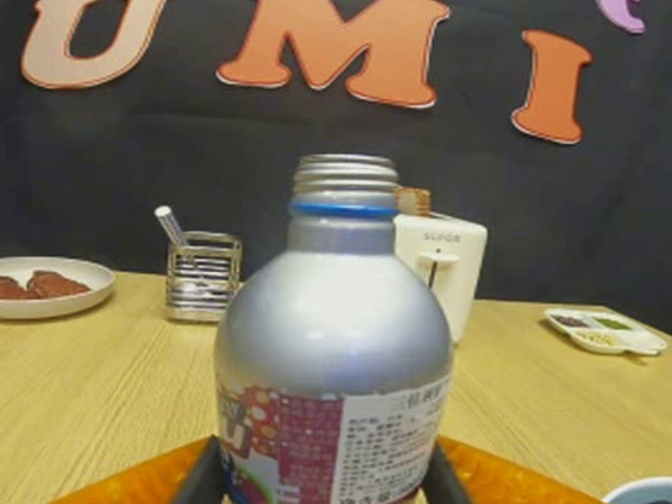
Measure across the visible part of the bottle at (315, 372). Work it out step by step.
True size ≈ 6.0 cm
Edge pixels: (217, 372), (450, 372)
Size in the image = 450 − 217 = 233 px
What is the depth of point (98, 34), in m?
0.735
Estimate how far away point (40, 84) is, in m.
0.762
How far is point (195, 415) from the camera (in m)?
0.306
